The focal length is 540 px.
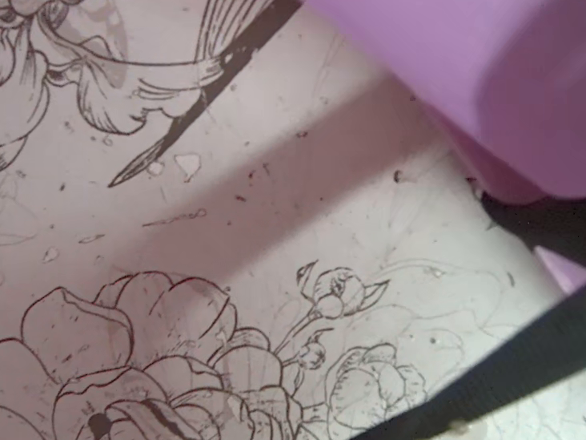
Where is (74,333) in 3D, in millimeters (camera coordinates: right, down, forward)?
(-64, 31, 158)

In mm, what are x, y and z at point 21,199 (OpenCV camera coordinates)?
(-81, -5, 159)

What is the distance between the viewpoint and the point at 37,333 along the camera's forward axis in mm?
158

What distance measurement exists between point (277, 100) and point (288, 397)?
78 mm

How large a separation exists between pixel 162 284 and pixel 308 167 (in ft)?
0.171

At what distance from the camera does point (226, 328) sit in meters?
0.154

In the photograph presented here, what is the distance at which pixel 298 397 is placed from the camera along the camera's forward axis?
0.500 ft

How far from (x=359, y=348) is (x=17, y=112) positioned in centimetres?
11.9

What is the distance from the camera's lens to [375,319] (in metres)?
0.151

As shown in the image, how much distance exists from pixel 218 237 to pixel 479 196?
0.240 ft

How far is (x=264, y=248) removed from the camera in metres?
0.153

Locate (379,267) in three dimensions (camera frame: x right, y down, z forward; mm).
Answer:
(24, 12, 151)

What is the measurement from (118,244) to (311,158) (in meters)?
0.061

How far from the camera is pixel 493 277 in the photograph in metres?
0.149

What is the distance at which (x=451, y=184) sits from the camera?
0.490ft

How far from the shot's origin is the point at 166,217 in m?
0.156

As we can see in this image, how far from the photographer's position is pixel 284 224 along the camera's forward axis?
0.502 ft

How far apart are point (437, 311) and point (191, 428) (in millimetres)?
76
